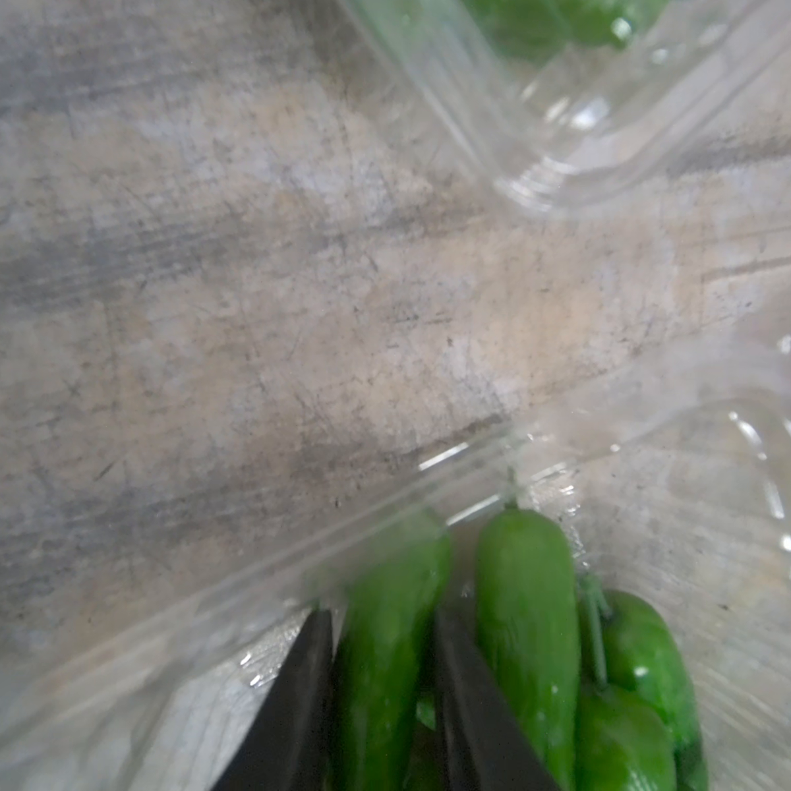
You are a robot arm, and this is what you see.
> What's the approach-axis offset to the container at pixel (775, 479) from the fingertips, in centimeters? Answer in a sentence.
Only counting the approach direction, the container at pixel (775, 479) is forward of the fingertip plane by 4 cm.
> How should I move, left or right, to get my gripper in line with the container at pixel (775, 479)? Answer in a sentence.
To reach the container at pixel (775, 479), the hand has to go right.
